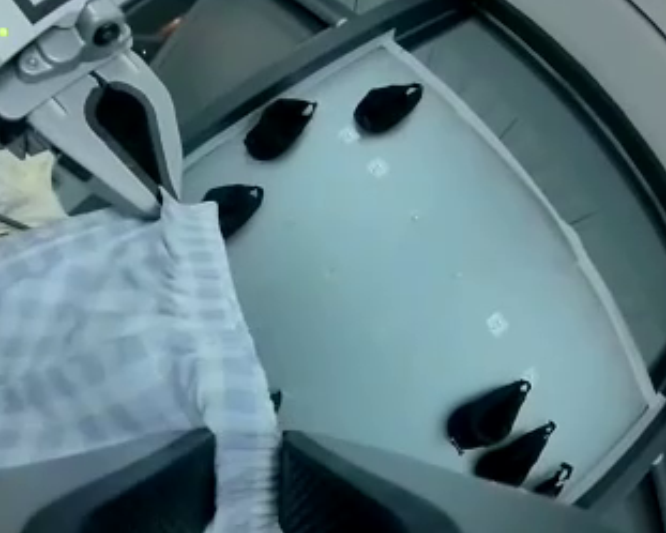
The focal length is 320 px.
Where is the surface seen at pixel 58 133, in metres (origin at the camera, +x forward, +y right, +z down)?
(0.131, -0.146, -0.077)

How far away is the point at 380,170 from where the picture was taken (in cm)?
101.5

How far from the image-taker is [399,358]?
2.996ft

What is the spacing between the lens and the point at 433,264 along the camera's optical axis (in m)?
0.97

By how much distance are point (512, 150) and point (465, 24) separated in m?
0.62

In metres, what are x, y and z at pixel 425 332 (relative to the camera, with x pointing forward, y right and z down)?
(0.929, 0.264, 0.185)

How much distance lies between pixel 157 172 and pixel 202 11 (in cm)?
165.1

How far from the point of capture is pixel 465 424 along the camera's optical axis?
0.85 meters

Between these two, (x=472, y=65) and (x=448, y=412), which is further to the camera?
(x=472, y=65)

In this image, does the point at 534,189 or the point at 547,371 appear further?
the point at 534,189

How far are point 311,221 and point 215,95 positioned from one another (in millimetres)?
730

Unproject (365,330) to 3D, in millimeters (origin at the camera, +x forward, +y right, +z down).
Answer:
(923, 93, 180)

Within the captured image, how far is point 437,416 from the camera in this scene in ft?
2.91

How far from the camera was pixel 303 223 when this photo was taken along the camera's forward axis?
976 mm

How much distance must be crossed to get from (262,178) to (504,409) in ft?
3.22

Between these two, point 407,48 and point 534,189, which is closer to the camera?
point 534,189

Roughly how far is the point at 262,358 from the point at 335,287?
0.29 meters

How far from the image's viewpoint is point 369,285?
0.95 metres

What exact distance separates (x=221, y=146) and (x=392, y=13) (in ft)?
2.52

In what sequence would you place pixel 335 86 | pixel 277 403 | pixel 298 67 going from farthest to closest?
pixel 335 86, pixel 298 67, pixel 277 403

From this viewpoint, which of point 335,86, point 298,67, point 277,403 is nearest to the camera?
point 277,403

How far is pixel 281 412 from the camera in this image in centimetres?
86.8

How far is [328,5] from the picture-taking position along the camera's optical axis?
103.0 cm
